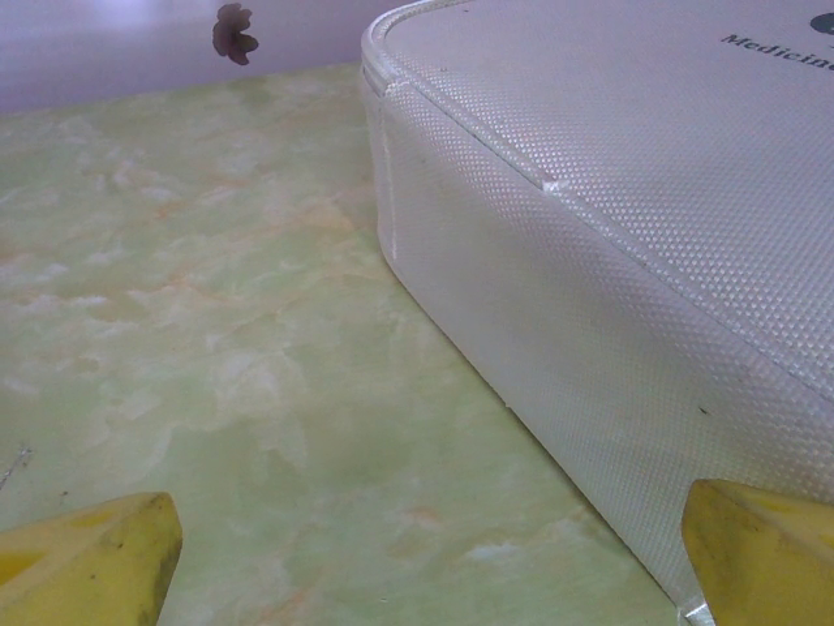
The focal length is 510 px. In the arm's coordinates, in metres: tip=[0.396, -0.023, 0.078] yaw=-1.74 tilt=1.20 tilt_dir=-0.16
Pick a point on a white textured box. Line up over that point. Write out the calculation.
White textured box: pixel (626, 235)
Where the gripper would land: (440, 609)
Gap right in the picture ~ 0.043 m
Gap up in the picture ~ 0.046 m
Picture right, in the arm's axes = (cos(yaw), sin(yaw)) = (cos(-1.74), sin(-1.74)) = (-0.168, -0.986)
Picture up, in the arm's axes = (-sin(yaw), cos(yaw)) = (0.986, -0.168)
Move = gap right * picture right + gap up * picture up = 0.043 * (-0.168, -0.986) + 0.046 * (0.986, -0.168) = (0.038, -0.050) m
Target = tip + move = (0.396, -0.023) + (0.038, -0.050) = (0.434, -0.073) m
Distance to move = sqrt(0.038**2 + (-0.050)**2) = 0.063 m
Lined up to begin with (within 0.02 m)? 0.063 >= 0.02, so no
